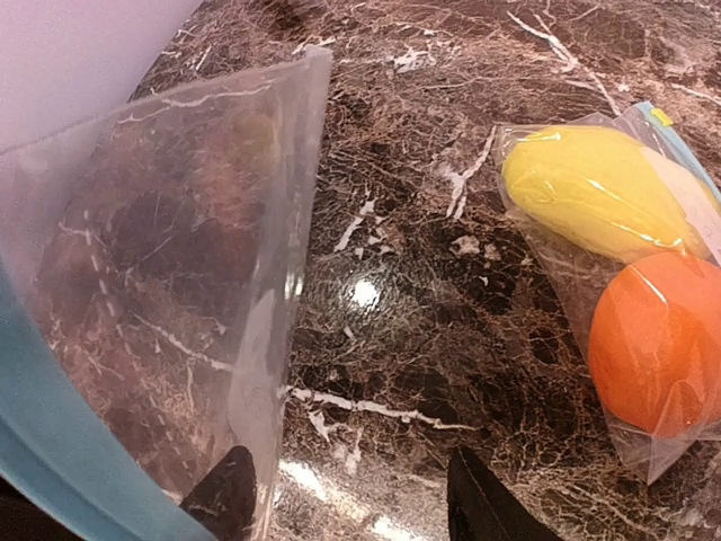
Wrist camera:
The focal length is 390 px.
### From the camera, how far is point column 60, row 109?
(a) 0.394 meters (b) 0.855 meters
a

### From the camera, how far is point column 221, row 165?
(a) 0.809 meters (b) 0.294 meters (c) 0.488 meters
b

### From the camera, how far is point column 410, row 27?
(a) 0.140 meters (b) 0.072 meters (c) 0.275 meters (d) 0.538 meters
c

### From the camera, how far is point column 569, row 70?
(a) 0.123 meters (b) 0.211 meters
b

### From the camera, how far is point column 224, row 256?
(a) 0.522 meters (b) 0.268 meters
b

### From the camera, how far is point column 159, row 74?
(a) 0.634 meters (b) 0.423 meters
b

